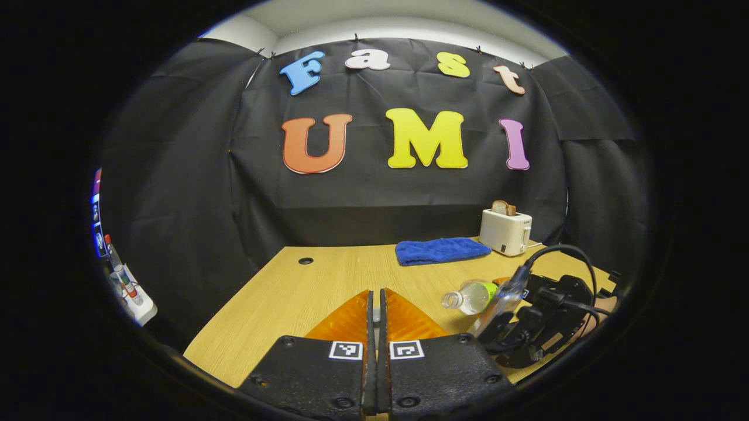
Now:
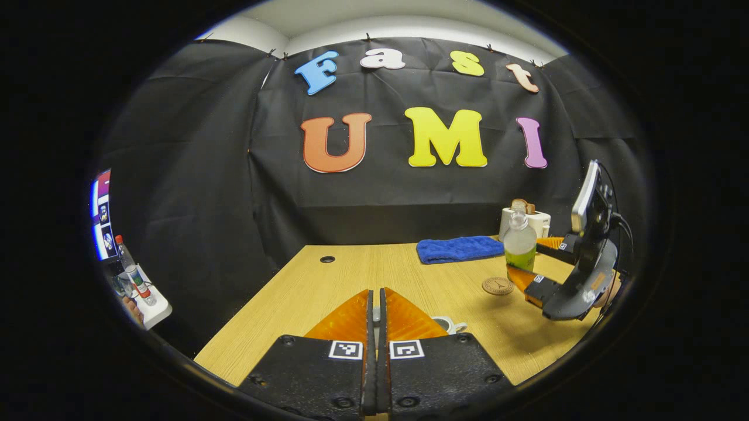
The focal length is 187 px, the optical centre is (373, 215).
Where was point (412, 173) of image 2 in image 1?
[391, 175]
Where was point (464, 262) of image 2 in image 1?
[443, 264]
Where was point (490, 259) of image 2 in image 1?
[470, 261]
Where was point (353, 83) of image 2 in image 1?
[336, 84]
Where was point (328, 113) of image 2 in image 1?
[309, 114]
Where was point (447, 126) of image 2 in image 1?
[428, 127]
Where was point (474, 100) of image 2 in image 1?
[458, 101]
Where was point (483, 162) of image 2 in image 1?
[464, 164]
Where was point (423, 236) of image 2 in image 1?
[402, 237]
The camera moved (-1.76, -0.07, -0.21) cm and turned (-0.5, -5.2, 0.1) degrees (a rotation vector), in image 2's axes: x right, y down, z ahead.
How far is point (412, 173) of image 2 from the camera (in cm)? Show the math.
In image 1: (391, 175)
Lens distortion: small
Corrected for the turn = (391, 175) rotated by (0.5, 5.2, -0.1) degrees = (408, 173)
Parallax in x = 408 - 412 = -4 px, too small to triangulate
Depth ≈ 68.8 cm
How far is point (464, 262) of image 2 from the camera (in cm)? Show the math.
In image 1: (443, 264)
Lens distortion: too large to triangulate
Depth ≈ 51.9 cm
